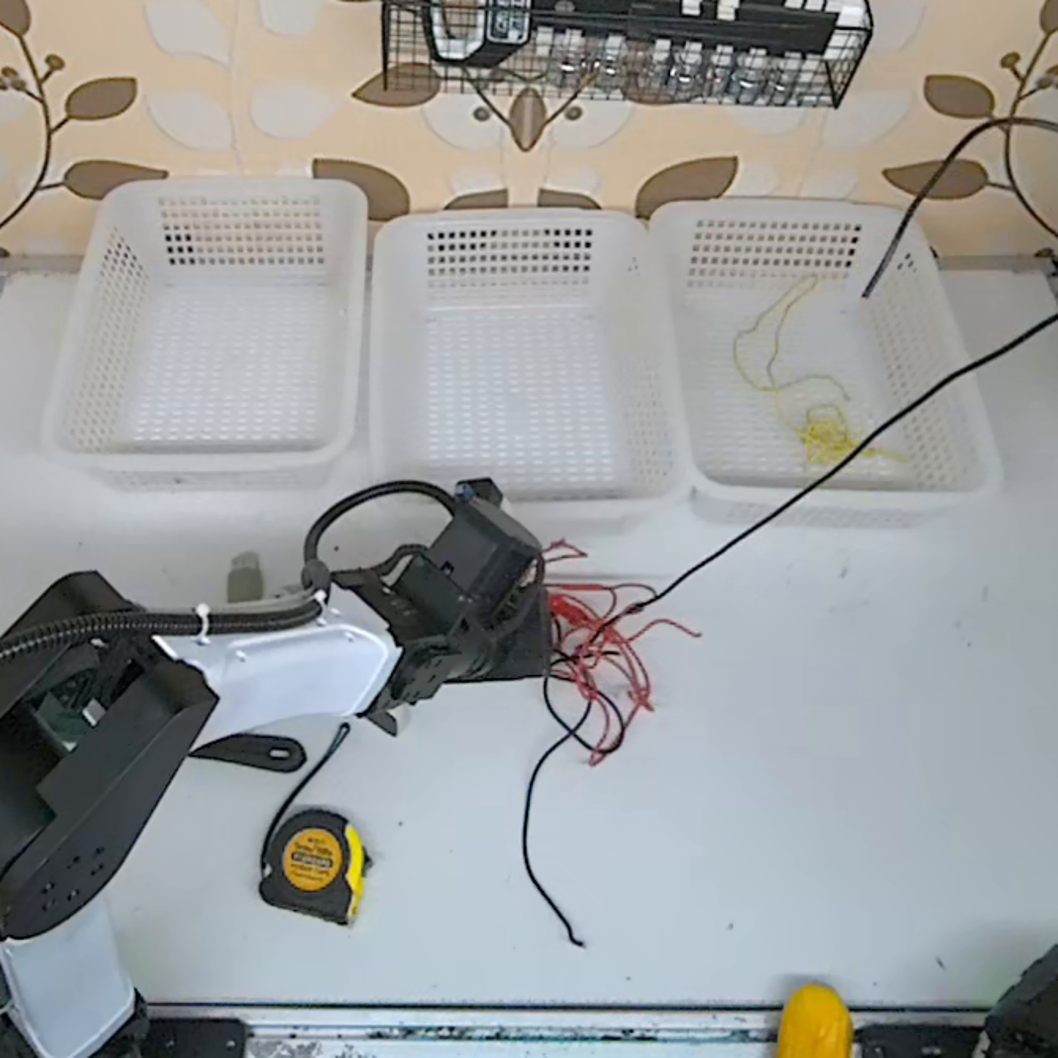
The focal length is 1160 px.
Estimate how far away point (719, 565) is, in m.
0.762
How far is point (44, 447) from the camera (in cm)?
96.1
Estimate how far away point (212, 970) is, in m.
0.885
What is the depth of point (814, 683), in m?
0.912
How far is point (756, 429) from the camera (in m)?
1.083
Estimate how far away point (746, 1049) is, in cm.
77.4
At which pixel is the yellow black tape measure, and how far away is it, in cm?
(316, 864), 81.3 cm
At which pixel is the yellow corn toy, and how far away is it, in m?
(811, 1052), 0.734 m
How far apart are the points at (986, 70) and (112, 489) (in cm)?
88.6
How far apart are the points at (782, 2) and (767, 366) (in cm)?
36.5
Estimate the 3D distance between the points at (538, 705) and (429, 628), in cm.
26.2
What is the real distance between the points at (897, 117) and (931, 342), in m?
0.231
